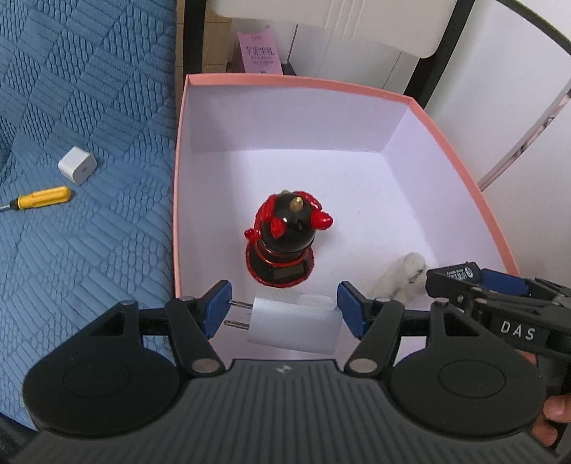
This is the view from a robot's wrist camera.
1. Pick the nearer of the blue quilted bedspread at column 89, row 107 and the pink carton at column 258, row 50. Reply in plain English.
The blue quilted bedspread.
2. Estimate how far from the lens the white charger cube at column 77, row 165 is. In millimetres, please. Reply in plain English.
Roughly 275 millimetres.
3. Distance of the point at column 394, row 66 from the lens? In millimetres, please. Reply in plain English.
Depth: 528 millimetres.
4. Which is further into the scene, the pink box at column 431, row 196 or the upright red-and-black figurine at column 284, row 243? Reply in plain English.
Probably the pink box.
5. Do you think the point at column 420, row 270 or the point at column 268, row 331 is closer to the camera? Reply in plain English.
Closer: the point at column 268, row 331
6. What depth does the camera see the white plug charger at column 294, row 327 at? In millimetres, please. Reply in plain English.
It's about 133 millimetres away.
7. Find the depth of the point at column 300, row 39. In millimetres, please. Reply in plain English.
About 943 millimetres.
